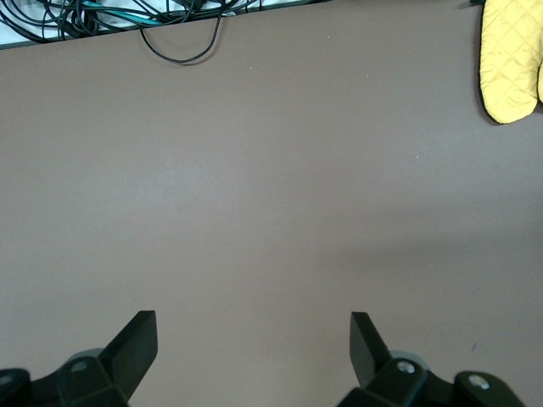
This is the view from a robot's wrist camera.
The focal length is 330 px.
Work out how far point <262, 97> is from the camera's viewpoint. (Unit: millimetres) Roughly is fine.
626mm
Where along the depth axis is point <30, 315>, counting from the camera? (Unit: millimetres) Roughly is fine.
663mm
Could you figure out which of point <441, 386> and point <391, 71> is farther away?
point <391, 71>
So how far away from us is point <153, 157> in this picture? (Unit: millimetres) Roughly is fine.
640mm
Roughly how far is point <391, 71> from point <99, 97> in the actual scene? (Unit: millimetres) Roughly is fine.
565mm
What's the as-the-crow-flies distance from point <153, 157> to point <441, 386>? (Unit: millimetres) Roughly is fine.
627mm
